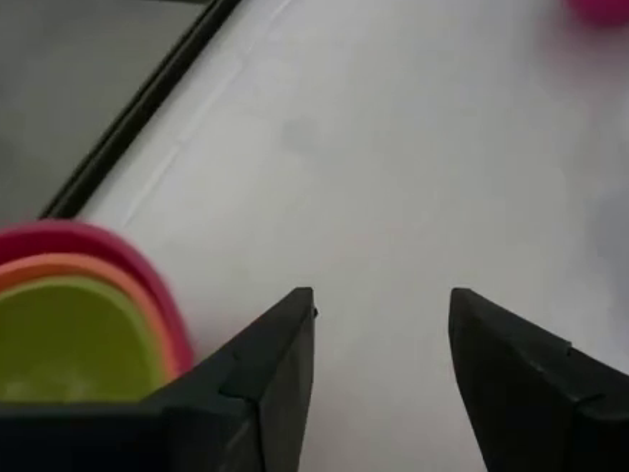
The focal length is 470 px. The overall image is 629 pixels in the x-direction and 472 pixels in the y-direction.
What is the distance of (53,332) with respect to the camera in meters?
0.28

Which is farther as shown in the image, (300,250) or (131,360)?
(300,250)

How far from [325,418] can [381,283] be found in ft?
0.30

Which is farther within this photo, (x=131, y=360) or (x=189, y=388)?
(x=131, y=360)

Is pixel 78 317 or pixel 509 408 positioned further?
pixel 78 317

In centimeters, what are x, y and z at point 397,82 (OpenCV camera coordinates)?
(7.3, -13.4, 40.0)

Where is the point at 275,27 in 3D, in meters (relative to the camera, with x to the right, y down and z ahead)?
(-0.040, -0.220, 0.492)

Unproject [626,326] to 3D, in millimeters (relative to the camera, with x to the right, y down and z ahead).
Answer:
(179, 52, 251)

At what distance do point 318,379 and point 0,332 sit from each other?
19.3 cm

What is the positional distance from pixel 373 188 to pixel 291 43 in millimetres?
208

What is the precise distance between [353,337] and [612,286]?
0.530 ft

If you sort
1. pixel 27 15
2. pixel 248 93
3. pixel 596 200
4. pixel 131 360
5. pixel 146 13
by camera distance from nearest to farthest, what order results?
pixel 131 360 → pixel 596 200 → pixel 248 93 → pixel 146 13 → pixel 27 15

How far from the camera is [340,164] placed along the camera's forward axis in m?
0.38

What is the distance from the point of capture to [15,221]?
1803 millimetres

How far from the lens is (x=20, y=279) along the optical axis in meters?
0.28

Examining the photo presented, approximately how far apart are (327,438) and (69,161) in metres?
1.93

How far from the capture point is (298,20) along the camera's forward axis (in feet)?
1.59

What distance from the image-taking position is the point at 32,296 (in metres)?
0.28

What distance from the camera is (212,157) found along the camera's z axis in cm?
42.4

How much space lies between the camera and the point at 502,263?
29.3 centimetres

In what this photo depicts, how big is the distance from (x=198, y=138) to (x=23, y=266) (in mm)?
203

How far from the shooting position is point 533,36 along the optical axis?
0.38 metres

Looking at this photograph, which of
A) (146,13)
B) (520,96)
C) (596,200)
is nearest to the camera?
(596,200)
